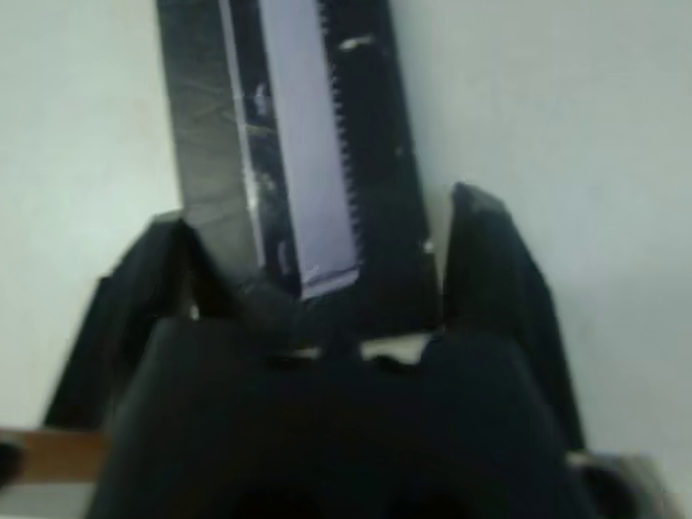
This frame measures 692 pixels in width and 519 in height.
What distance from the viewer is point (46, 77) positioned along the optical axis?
99 mm

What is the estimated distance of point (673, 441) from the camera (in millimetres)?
105

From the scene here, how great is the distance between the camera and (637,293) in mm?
106

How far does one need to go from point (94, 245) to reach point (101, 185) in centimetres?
1.6

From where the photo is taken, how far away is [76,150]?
9.9 centimetres

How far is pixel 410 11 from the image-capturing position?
10.4cm

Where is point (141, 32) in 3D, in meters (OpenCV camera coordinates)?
(-0.053, -0.059, 0.101)

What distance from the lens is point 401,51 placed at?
10.4 centimetres

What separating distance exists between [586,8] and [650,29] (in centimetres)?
1.7

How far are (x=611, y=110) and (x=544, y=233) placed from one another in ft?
0.115

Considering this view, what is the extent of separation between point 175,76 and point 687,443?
151 mm

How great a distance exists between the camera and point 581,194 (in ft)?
0.346

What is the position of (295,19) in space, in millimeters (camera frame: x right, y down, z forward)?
(-12, -55, 92)

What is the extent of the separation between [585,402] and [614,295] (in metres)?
0.027

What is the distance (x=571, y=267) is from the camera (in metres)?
0.105

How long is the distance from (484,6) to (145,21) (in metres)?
0.088

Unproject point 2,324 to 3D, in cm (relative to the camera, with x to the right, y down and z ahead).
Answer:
(-8.8, 1.7, 9.6)

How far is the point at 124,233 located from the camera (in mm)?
99
